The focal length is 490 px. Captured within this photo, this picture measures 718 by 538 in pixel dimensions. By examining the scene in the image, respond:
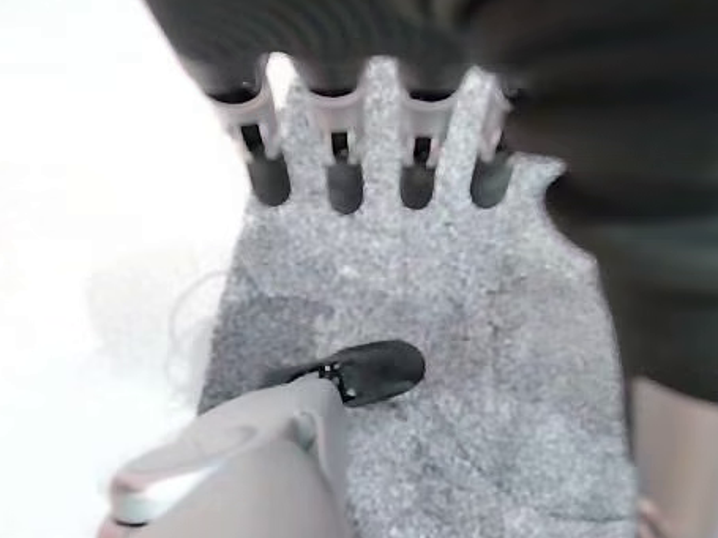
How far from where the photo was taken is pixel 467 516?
0.576 meters

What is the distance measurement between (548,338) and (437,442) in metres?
0.197

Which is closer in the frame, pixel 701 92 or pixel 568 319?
pixel 701 92

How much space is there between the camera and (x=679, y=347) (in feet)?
0.204

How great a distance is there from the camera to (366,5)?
0.065 m

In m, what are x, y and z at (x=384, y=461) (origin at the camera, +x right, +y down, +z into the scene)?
(0.031, 0.235, 0.580)

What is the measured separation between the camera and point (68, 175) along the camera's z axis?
0.640 metres

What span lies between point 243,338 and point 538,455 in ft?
1.300

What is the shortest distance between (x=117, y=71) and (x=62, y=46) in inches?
2.95

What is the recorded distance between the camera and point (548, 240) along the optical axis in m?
0.650

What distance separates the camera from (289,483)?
23.5 centimetres

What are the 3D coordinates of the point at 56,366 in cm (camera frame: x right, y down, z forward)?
(-36.3, 11.9, 60.4)

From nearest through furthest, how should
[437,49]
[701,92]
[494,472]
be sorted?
[701,92] < [437,49] < [494,472]

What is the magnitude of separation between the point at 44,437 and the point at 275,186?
585mm

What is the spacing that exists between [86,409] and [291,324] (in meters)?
0.266

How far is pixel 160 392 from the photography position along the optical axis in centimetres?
60.2

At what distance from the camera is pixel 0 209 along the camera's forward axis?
2.075ft

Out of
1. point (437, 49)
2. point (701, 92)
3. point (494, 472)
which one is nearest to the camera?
point (701, 92)

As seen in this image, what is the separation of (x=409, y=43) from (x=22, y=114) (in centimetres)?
72.8

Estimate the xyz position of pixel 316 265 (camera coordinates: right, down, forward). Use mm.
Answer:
(-51, -3, 616)

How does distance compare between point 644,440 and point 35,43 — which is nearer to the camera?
point 644,440

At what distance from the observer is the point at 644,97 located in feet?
0.175

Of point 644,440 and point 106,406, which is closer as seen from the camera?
point 644,440
